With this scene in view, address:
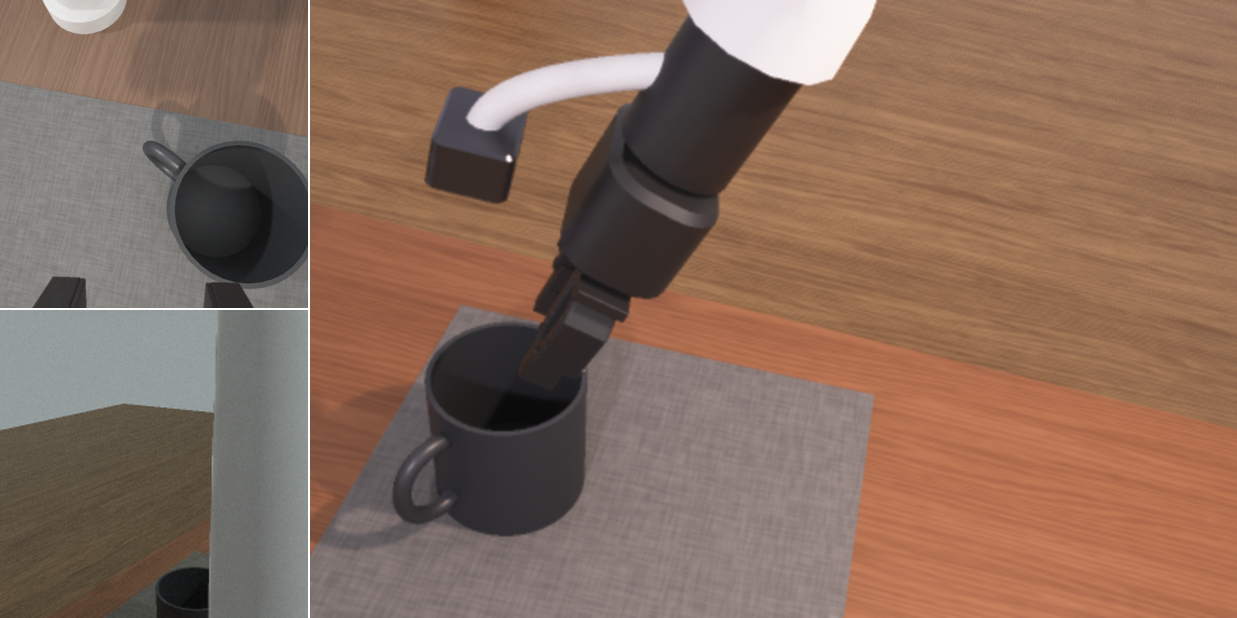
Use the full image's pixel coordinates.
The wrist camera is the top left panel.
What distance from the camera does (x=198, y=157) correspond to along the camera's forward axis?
175 millimetres

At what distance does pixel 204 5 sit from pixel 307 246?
257mm

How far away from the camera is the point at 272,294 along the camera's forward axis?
24.0 cm

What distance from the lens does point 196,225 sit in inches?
9.78

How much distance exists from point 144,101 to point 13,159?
0.473 ft

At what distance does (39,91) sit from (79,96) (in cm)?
4.4

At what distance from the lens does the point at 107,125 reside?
10.73 inches

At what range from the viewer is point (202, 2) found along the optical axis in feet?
0.980

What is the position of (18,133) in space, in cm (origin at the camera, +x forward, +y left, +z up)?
(27.3, 13.8, 2.1)

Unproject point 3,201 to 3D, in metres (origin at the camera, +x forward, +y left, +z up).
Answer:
(0.260, 0.147, -0.047)

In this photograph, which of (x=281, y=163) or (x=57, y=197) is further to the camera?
(x=57, y=197)

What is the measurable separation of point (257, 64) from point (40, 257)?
285 millimetres

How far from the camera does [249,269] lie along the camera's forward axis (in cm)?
18.8

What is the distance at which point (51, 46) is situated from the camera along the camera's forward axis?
0.293 metres

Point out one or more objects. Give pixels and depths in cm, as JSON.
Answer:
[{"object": "mug", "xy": [239, 211], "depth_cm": 25.0}]

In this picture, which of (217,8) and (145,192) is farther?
(217,8)

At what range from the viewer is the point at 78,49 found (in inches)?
11.48
